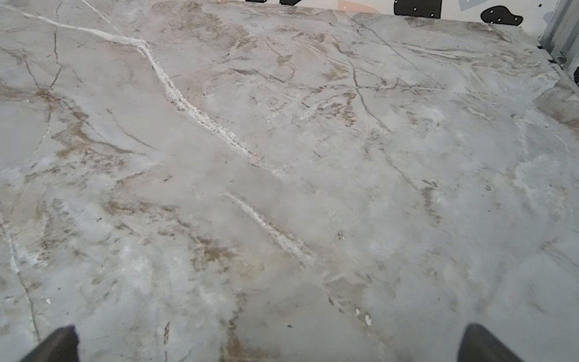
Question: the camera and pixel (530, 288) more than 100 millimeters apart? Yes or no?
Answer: Yes.

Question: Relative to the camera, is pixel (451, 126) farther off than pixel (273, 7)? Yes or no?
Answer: No.

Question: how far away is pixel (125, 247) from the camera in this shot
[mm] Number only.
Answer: 218

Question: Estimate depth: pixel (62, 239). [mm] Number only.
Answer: 217

